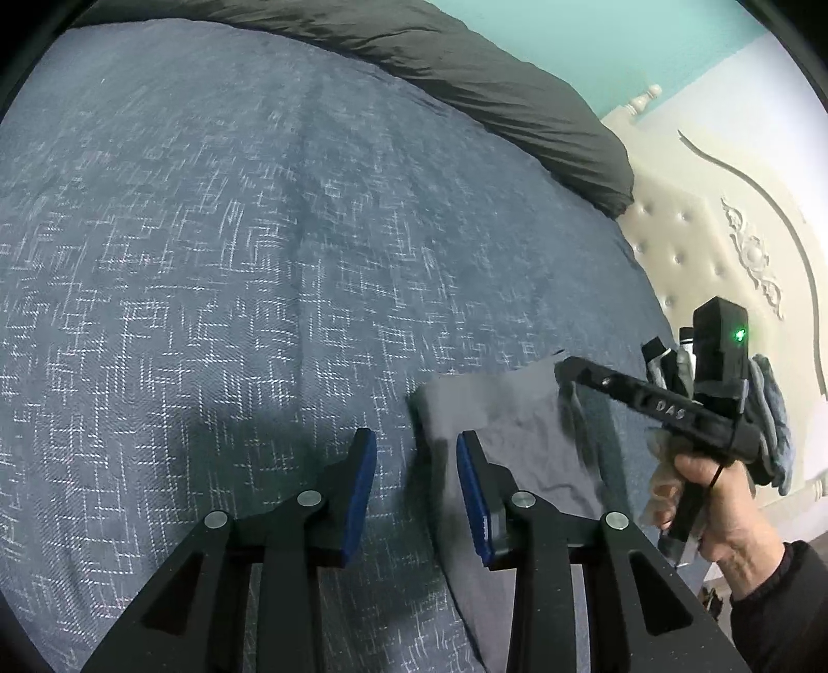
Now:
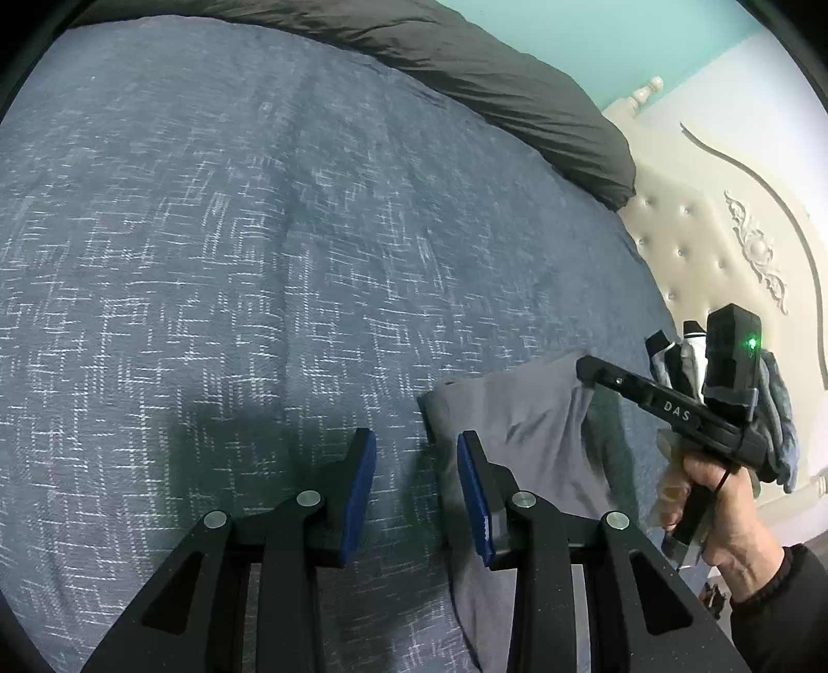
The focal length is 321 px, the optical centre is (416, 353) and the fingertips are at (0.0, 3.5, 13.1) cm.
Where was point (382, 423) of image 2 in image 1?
[389, 424]
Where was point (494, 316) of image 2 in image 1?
[494, 322]
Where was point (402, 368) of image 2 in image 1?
[409, 372]
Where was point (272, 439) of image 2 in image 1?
[289, 438]
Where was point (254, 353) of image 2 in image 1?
[272, 357]
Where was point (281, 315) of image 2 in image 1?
[296, 321]
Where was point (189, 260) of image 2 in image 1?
[207, 267]
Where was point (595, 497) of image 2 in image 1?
[590, 497]
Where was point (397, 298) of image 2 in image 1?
[403, 306]
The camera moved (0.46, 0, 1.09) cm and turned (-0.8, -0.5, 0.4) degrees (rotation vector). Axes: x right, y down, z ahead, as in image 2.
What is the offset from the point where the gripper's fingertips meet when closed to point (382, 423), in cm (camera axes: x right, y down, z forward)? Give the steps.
Match in image 1: (389, 424)
Lens distortion: too large to triangulate
Depth ≈ 14.4 cm
Right of the camera = (x - centre x) · depth / focal length = (382 - 416) · 14.4 / 321 = -1.5 cm
Down from the camera = (y - centre y) · depth / focal length = (423 - 353) · 14.4 / 321 = 3.1 cm
Offset = (right, down, depth) - fingertips = (-1.5, 3.1, 14.4) - (0.0, 3.5, 13.1) = (-1.5, -0.4, 1.3) cm
If I closed now, would that point be between the fingertips? maybe
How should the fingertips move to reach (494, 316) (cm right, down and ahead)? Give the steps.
Match in image 1: (494, 322)
Lens distortion: small
Without the rotation = (494, 322) rotated by (0.8, 0.5, -0.4) degrees = (497, 317)
Shift in x = 497 - 494 = 3 px, too small to triangulate
Depth ≈ 23.3 cm
Right of the camera ≈ 5.8 cm
Down from the camera ≈ -2.8 cm
Offset = (right, down, depth) - fingertips = (5.8, -2.8, 23.3) - (0.0, 3.5, 13.1) = (5.8, -6.3, 10.2) cm
If I closed now, would that point be between the fingertips? no
